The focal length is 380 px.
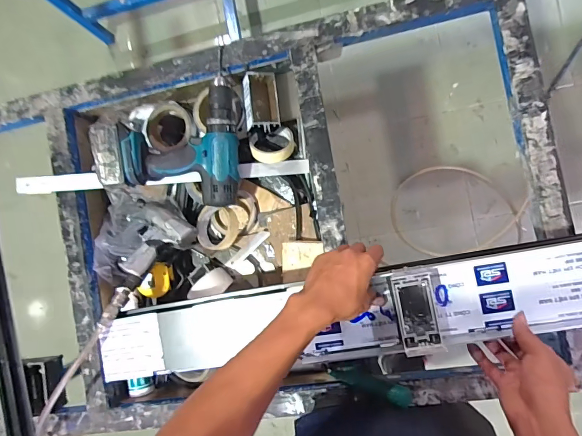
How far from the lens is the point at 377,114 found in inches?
54.82

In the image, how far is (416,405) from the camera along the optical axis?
0.60 meters

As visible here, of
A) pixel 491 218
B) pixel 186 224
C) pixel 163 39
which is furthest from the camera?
pixel 163 39

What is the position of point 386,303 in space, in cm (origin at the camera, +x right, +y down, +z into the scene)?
(14.2, 12.7, 56.3)

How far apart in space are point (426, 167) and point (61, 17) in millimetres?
1641

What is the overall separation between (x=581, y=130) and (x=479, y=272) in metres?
1.06

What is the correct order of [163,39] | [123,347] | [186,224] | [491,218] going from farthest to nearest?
[163,39], [491,218], [186,224], [123,347]

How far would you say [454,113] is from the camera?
1.33 meters

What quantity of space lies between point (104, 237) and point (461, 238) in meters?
1.12

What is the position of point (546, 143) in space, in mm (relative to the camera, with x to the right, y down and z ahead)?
(389, -113, 575)

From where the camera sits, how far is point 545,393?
1.364 ft

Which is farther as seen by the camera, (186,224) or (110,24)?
(110,24)

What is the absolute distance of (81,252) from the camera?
72.2cm

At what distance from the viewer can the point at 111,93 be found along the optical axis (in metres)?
0.73

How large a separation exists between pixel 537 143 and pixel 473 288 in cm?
24.6

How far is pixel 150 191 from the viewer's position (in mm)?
799

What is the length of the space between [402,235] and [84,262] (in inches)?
40.42

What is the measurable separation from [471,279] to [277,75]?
0.49 metres

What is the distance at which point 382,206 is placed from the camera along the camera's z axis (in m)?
1.39

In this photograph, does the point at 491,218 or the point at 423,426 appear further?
the point at 491,218

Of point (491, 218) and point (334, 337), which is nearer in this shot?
point (334, 337)

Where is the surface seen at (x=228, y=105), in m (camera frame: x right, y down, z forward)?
(-0.113, -0.202, 0.679)

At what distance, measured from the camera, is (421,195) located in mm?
1372
